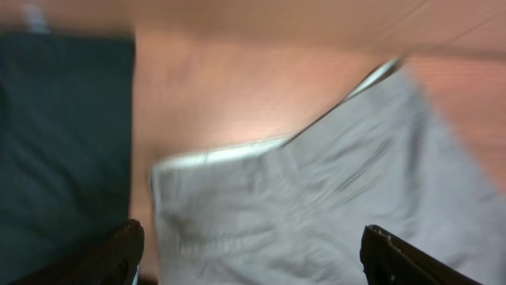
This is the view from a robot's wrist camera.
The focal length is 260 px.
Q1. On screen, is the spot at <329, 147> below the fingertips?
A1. No

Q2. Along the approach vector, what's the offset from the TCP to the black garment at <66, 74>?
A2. Approx. 25.7 centimetres

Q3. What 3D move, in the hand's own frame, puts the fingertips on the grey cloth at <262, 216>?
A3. 1.3 centimetres to the right, 18.2 centimetres down, 21.2 centimetres forward

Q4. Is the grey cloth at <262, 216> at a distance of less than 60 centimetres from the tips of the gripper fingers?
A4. Yes

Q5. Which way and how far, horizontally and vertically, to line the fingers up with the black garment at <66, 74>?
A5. 23.9 centimetres to the left, 0.9 centimetres up

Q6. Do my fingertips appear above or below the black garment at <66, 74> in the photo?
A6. Below

